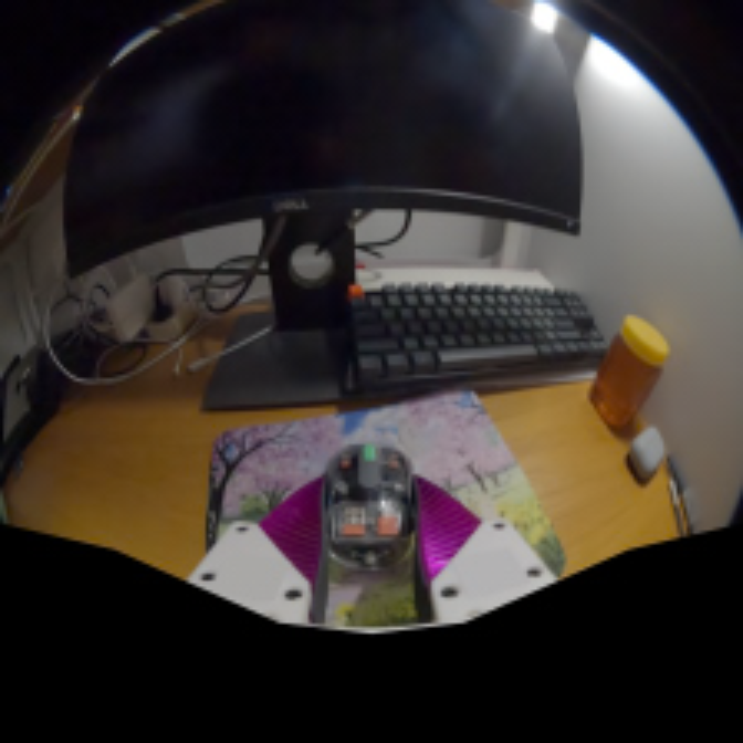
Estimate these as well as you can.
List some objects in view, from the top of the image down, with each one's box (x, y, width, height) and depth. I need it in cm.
black cable: [202, 216, 83, 99], 23.4 cm
white power adapter: [146, 275, 53, 67], 39.0 cm
black keyboard: [348, 285, 259, 106], 27.9 cm
floral mouse pad: [206, 391, 358, 236], 25.0 cm

